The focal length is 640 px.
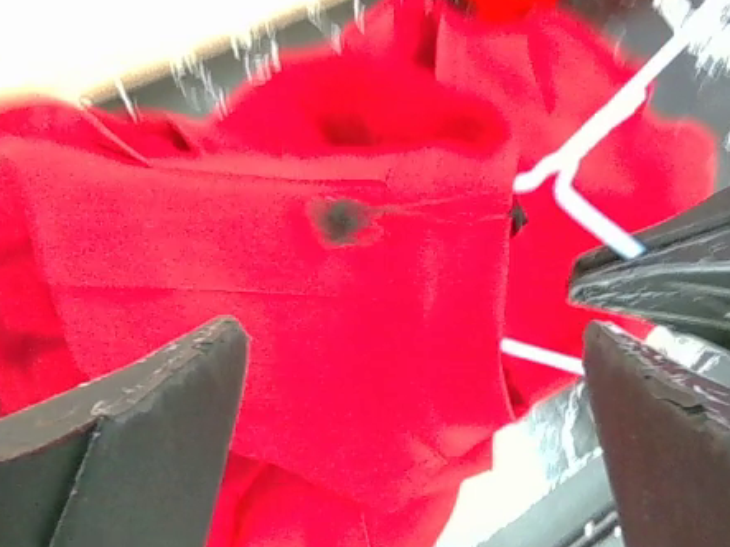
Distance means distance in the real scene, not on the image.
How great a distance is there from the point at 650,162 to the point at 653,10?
14.6 centimetres

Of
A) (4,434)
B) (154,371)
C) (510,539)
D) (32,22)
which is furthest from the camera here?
(32,22)

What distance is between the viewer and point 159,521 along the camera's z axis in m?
0.115

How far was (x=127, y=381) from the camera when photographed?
11.5cm

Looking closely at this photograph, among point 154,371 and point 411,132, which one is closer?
point 154,371

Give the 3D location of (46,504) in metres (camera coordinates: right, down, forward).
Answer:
(-0.039, 0.029, 0.084)

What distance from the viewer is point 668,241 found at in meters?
0.216

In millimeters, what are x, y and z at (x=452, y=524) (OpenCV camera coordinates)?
(52, 149, 381)

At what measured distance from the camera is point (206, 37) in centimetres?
42.6

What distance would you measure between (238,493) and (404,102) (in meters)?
0.252

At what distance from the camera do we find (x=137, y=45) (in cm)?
40.2

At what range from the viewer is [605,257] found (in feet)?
0.763

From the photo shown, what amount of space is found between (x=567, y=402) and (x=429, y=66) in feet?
0.770

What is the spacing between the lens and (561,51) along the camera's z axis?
16.47 inches

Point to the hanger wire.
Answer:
[605,121]

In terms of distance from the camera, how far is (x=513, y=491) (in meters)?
0.386
